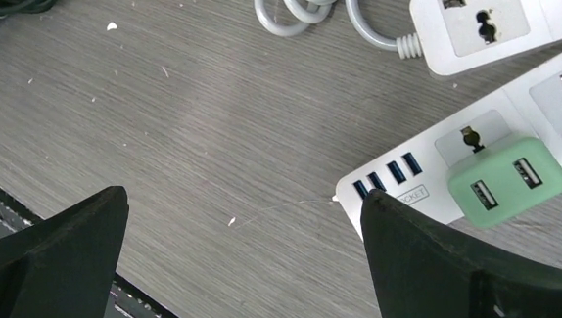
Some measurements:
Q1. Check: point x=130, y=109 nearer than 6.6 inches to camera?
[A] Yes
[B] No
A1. B

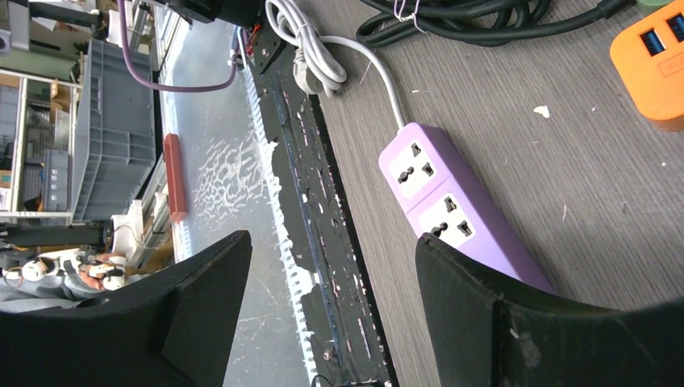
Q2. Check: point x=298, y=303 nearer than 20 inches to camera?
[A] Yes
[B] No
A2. A

